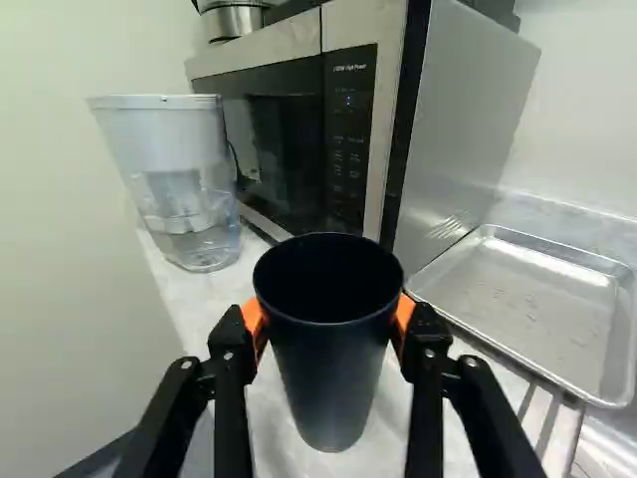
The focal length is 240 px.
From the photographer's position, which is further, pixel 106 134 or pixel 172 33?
pixel 172 33

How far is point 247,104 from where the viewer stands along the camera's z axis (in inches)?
13.20

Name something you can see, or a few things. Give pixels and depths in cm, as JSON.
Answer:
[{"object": "pitcher", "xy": [184, 164], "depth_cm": 31.7}, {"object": "dark cup", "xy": [334, 378], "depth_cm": 12.5}, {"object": "microwave", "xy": [429, 129], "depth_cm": 21.6}, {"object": "tray", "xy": [528, 298], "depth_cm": 34.0}]

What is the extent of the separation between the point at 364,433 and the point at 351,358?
14.4cm

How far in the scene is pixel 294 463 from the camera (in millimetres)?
195

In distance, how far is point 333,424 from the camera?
0.16 metres

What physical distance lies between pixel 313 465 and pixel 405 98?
304 mm

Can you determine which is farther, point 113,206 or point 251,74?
point 113,206

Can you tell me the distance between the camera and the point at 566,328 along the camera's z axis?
0.29 meters

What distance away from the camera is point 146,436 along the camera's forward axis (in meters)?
0.09

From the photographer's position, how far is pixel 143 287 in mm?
711

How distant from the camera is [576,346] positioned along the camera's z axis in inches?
10.58

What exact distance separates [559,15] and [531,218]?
33.5 cm

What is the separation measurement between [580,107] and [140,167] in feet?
2.26

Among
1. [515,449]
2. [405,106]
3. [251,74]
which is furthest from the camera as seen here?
[251,74]

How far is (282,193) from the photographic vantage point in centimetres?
35.5

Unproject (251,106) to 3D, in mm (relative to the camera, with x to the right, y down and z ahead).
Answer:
(-111, -205, 330)

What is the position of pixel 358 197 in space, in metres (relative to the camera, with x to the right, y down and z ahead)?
(0.029, -0.055, 0.240)
